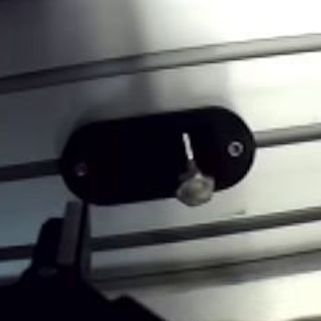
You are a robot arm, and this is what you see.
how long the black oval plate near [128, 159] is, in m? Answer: Somewhere around 0.10 m.
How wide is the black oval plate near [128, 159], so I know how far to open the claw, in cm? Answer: Maybe 4 cm.
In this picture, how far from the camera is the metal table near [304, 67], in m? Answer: 0.28 m from the camera.
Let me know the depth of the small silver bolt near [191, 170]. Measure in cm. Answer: 25 cm, roughly.
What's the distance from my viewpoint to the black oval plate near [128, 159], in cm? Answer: Estimated at 28 cm.
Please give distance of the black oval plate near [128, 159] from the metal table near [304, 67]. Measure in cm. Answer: My estimate is 11 cm.
